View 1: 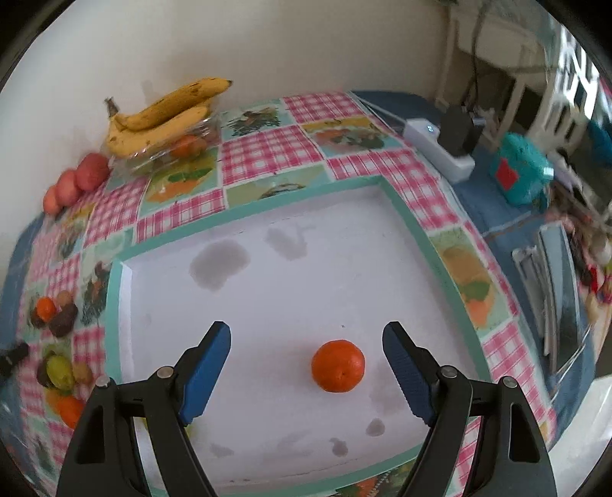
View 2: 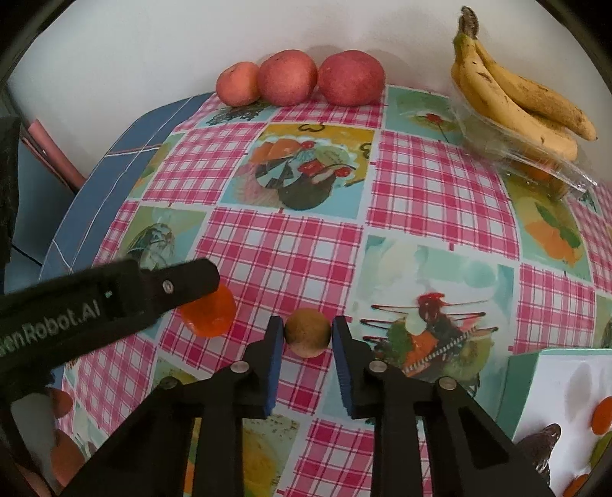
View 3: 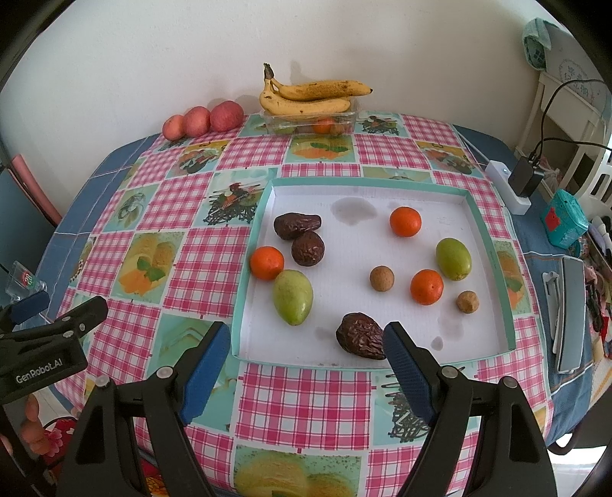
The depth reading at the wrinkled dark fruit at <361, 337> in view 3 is 18.6 cm.
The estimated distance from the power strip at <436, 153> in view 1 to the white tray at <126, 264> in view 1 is 39.4 cm.
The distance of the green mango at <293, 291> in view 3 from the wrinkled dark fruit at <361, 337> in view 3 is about 7.2 cm.
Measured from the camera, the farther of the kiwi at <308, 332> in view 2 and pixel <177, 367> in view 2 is pixel <177, 367> in view 2.
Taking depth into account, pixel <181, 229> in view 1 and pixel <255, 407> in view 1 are 16.7 cm apart.
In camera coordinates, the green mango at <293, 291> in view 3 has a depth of 20.7 cm.
